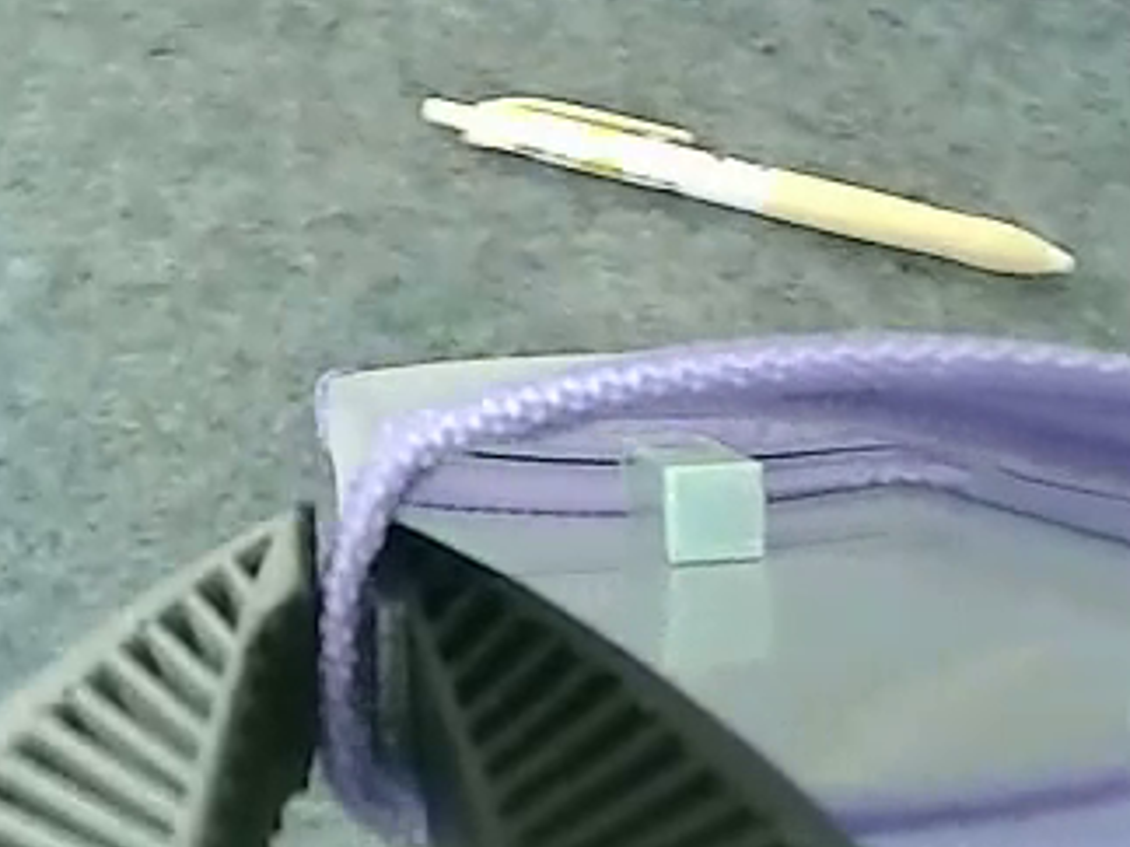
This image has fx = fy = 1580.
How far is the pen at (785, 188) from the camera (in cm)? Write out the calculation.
True size ≈ 14.6 cm
Endpoints: (429, 100), (1071, 259)
Size in the image = √((1071 - 429)² + (259 - 100)²) = 661 px
Distance = focal length · true size / size in the image = 1580 · 14.6 / 661 = 34.9 cm
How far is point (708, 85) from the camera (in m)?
0.365
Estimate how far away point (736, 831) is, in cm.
9.2
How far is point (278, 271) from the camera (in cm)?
33.6
